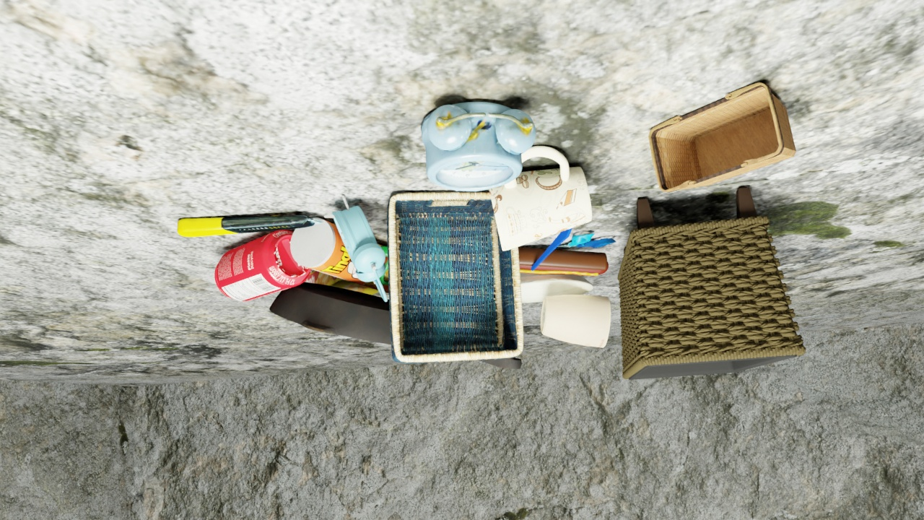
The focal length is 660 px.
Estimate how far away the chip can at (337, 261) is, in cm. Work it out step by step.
Edge pixels: (315, 217), (364, 292)
Real size across the view ≈ 11.9 cm
Size in the image = √((364 − 315)² + (292 − 217)²) = 90 px
Distance = focal length × real size ÷ size in the image = 660 × 11.9 ÷ 90 = 87.3 cm
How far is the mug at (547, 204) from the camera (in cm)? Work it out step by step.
Edge pixels: (492, 207), (585, 178)
Real size across the view ≈ 10.0 cm
Size in the image = √((585 − 492)² + (207 − 178)²) = 97 px
Distance = focal length × real size ÷ size in the image = 660 × 10.0 ÷ 97 = 68.0 cm
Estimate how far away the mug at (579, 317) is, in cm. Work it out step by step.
Edge pixels: (540, 321), (610, 321)
Real size across the view ≈ 11.7 cm
Size in the image = 610 − 540 = 70 px
Distance = focal length × real size ÷ size in the image = 660 × 11.7 ÷ 70 = 110.3 cm
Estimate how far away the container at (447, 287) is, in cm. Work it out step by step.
Edge pixels: (455, 191), (455, 360)
Real size across the view ≈ 19.3 cm
Size in the image = 360 − 191 = 169 px
Distance = focal length × real size ÷ size in the image = 660 × 19.3 ÷ 169 = 75.4 cm
